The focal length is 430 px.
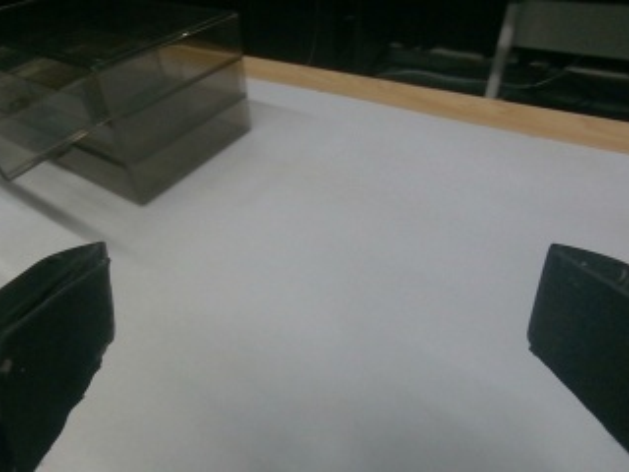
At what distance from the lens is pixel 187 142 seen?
327mm

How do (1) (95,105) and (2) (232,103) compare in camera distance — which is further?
(2) (232,103)

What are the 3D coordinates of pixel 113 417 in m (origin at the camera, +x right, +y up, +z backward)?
(-0.096, -0.086, -0.194)

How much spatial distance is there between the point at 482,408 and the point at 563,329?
0.132m

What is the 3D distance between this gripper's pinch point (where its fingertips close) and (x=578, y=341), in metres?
0.060

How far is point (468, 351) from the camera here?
0.221 meters

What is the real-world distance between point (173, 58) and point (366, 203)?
0.553ft

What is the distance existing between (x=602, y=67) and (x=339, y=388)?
2.063m

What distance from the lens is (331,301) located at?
24.4 centimetres

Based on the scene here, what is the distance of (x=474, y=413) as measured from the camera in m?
0.198

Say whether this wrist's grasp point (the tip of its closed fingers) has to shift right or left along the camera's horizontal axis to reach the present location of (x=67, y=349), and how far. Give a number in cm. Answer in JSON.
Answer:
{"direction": "left", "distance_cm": 4.0}

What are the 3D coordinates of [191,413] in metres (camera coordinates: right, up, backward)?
(-0.058, -0.084, -0.196)

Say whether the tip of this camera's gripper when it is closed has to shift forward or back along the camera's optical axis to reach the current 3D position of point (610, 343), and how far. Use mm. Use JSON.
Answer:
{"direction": "back", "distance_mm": 35}

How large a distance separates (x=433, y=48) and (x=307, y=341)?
2181 millimetres

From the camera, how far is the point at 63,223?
299 mm

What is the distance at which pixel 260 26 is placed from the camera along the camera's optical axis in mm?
1558

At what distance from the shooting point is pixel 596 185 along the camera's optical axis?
319mm

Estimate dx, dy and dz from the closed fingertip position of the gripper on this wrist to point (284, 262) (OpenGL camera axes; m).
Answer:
(-0.018, -0.010, -0.155)

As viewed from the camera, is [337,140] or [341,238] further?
[337,140]

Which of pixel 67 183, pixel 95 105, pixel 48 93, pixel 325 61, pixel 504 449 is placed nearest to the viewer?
pixel 504 449

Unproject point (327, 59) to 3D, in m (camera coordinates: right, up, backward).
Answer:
(0.046, 0.673, -1.642)

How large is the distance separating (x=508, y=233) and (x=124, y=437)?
0.818 ft

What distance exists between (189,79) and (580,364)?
0.976 ft

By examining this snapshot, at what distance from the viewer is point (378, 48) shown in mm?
1937

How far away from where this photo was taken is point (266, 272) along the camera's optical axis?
0.261 m

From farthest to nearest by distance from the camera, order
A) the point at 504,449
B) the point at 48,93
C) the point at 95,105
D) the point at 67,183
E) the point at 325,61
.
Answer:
the point at 325,61 → the point at 67,183 → the point at 48,93 → the point at 95,105 → the point at 504,449

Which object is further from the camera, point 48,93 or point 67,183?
point 67,183
